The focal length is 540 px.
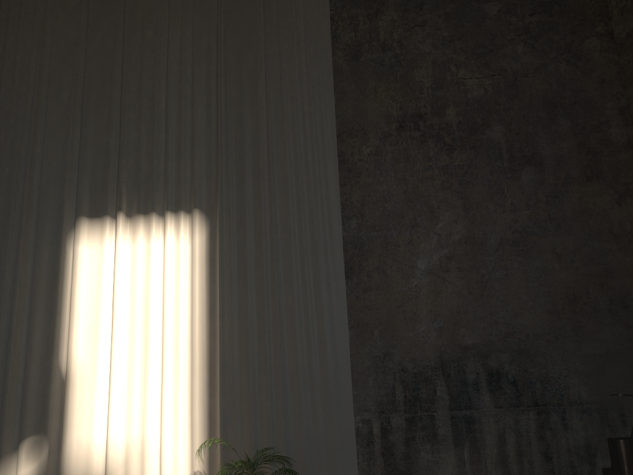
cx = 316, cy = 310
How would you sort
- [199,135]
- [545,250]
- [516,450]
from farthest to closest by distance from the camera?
[199,135]
[545,250]
[516,450]

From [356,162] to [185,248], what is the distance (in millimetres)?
2597

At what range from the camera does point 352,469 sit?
639cm

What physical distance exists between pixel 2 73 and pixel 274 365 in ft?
19.7

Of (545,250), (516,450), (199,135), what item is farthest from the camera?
(199,135)

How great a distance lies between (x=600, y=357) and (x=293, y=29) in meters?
6.08

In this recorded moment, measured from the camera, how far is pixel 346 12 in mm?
7997

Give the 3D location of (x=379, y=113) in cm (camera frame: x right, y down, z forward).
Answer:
(88, -275, 758)

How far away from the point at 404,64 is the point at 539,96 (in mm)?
1922

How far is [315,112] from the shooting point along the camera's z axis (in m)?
7.47

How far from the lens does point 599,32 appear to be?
7615 mm

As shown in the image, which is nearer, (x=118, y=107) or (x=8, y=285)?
(x=8, y=285)

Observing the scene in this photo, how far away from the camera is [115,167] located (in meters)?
7.54

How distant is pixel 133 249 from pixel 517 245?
5.02 metres

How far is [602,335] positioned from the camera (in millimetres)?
6659

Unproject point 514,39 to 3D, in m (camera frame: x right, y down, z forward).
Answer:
(2.80, -3.84, 7.69)

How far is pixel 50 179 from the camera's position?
296 inches

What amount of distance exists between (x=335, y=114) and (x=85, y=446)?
548 cm

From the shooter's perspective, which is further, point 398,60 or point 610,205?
point 398,60

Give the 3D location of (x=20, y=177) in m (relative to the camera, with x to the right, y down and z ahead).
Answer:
(-4.15, -1.86, 7.60)

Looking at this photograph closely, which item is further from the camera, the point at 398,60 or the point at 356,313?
the point at 398,60

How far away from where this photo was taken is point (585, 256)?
690 cm

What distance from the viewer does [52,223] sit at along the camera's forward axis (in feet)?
24.2
